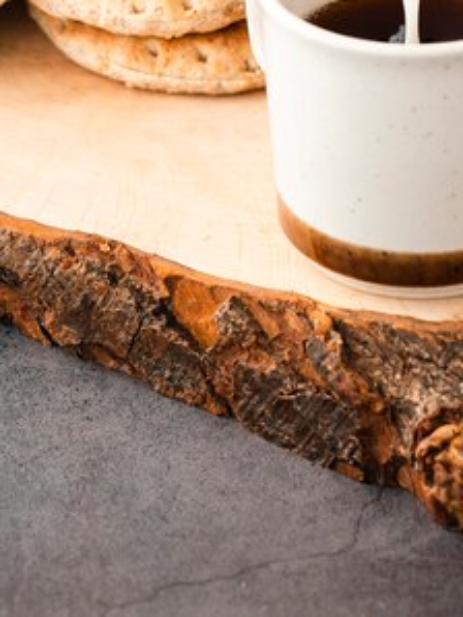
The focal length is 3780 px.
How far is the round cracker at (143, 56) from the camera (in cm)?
110.8
